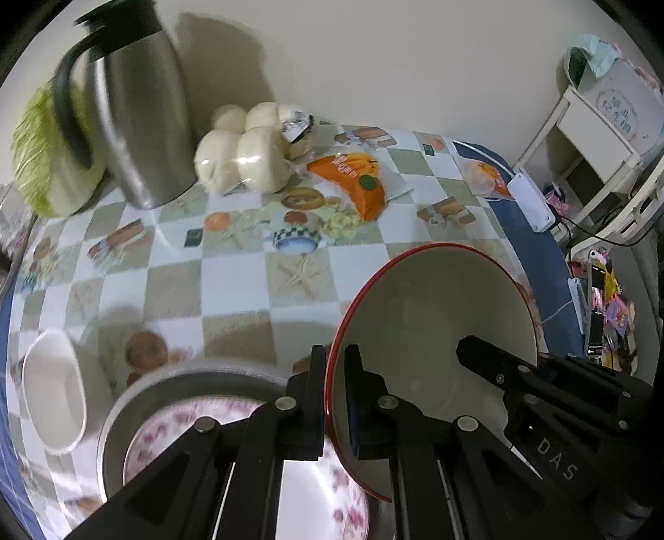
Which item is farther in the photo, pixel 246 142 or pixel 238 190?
pixel 238 190

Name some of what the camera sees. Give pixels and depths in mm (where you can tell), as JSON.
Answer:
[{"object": "checkered tablecloth", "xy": [248, 283], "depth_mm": 242}, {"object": "grey-rimmed dish", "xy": [163, 380], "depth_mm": 141}, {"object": "small white bowl", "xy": [53, 389]}, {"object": "pink-flowered plate", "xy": [171, 423], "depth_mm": 134}, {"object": "orange snack packet", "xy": [358, 181], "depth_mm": 281}, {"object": "white power strip", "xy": [531, 203], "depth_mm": 366}]

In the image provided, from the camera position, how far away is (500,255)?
1.040 feet

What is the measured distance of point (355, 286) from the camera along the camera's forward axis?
26.0cm

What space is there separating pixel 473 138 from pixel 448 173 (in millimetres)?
171

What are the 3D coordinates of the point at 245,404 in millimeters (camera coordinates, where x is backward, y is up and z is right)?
(-146, -86, -56)

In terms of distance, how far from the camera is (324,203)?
1.002ft

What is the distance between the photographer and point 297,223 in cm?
28.4

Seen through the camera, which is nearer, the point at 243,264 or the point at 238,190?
the point at 243,264

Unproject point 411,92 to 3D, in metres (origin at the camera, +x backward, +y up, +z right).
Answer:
(-0.349, 0.302, 0.133)

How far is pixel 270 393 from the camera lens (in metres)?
0.152

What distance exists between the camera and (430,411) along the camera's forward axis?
0.135 meters

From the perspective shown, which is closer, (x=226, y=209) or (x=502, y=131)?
(x=226, y=209)

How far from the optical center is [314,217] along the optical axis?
0.957 feet

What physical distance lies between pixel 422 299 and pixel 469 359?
0.153 ft

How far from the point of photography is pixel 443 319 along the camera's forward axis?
135mm

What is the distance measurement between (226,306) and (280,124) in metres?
0.216

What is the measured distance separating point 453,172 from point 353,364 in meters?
0.408
